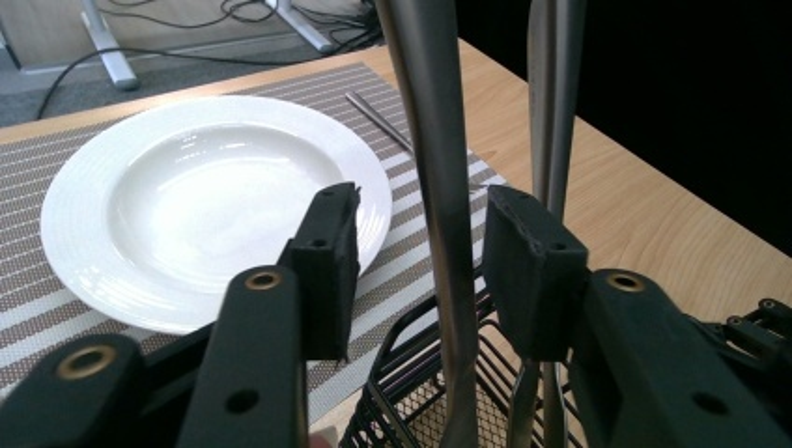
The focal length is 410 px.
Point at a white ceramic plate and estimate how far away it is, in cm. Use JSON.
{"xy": [187, 200], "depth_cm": 28.9}
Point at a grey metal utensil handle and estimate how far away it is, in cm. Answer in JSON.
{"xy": [439, 176], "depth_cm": 7.3}
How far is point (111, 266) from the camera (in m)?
0.223
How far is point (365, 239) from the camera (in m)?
0.262
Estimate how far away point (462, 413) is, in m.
0.098
